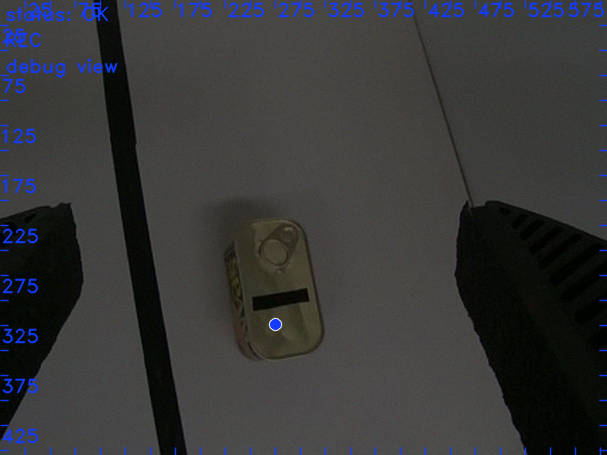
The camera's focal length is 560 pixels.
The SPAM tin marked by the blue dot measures 62 millimeters across.
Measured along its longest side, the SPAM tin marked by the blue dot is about 99 millimeters.
